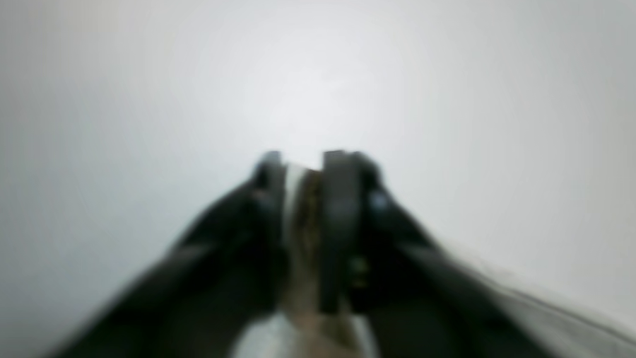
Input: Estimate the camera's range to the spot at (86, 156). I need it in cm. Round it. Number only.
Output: 11
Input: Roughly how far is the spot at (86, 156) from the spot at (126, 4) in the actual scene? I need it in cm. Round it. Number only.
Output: 5
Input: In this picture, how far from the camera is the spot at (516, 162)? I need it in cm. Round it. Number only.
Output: 13
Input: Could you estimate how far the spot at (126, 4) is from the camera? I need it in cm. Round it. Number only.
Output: 12
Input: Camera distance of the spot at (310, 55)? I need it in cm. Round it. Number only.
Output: 12
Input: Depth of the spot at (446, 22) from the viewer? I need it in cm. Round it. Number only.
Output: 14
